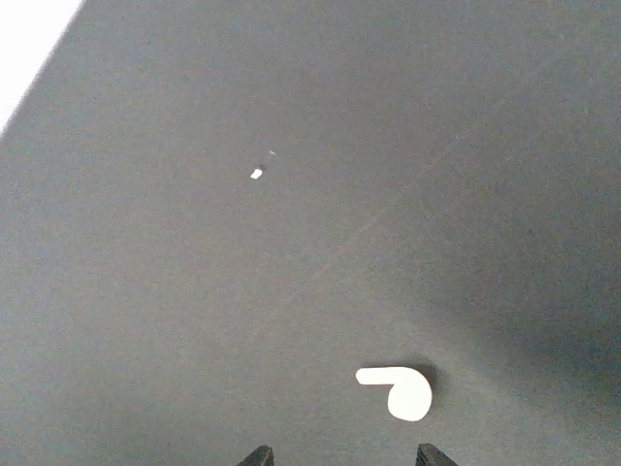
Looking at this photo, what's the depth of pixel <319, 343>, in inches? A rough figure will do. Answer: Roughly 7 in from the viewpoint.
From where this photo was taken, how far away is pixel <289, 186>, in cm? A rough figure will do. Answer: 22 cm or so.
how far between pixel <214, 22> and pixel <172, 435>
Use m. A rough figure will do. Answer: Close to 0.25 m.
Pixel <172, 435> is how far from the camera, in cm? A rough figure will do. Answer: That's 21 cm.
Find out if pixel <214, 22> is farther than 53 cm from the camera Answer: no
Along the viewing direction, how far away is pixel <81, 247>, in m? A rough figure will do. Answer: Depth: 0.29 m.
